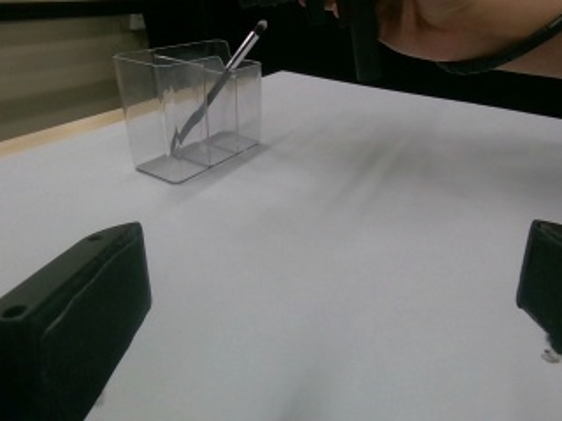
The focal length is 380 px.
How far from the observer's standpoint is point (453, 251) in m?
0.270

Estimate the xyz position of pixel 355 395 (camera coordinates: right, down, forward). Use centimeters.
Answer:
(3.5, 8.6, 17.5)

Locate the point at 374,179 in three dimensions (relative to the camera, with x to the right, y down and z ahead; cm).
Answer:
(9.0, -2.9, 36.0)

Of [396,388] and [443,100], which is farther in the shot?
[443,100]

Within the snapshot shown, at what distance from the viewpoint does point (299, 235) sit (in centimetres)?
27.9

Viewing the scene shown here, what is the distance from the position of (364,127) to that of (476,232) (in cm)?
23.0

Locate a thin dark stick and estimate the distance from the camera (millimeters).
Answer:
(218, 85), 334 millimeters

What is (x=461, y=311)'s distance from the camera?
221 millimetres

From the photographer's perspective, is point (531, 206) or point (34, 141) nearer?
point (531, 206)

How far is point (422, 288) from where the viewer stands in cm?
23.6

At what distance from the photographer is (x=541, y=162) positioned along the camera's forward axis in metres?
0.411

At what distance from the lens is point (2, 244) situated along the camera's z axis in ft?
0.845

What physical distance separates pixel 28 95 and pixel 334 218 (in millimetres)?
1522

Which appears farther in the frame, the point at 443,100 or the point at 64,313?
the point at 443,100

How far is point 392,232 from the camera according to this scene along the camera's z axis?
28.7cm

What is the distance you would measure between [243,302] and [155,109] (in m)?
0.178

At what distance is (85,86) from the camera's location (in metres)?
1.580

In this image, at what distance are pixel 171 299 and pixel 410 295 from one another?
0.468 feet
